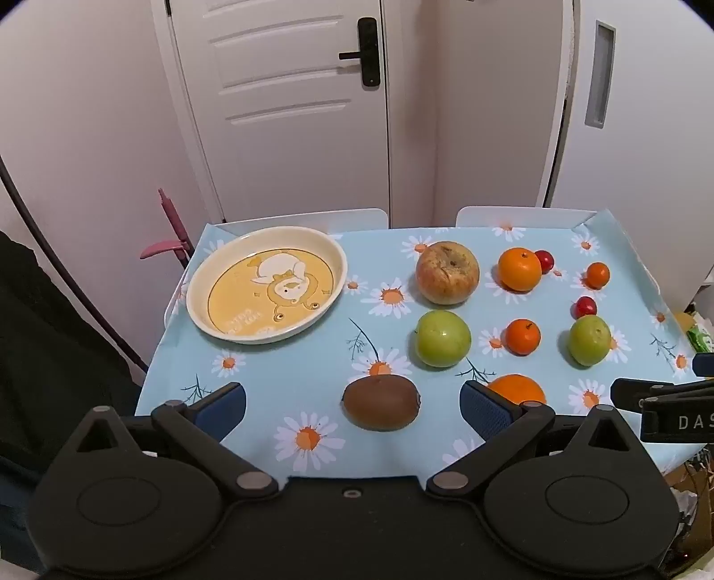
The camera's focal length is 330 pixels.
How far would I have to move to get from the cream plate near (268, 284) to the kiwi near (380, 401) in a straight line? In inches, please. Roughly 8.8 inches.
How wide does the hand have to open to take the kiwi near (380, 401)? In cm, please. I'd say 6.6 centimeters.
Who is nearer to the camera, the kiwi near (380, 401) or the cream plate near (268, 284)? The kiwi, by the look of it.
